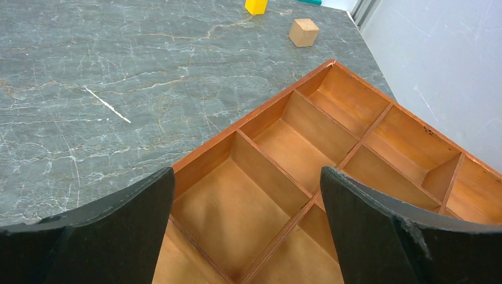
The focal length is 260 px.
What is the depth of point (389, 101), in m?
0.28
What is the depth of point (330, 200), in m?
0.13
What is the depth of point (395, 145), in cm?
30.0
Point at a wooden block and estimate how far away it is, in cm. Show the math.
Pixel: (303, 31)
Endpoints: (297, 47), (309, 18)
Span in pixels = √((309 − 297)² + (47 − 18)²) = 31 px
Physical span ≈ 4.5 cm
Distance from the camera = focal length × physical span / span in pixels = 260 × 4.5 / 31 = 37.7 cm
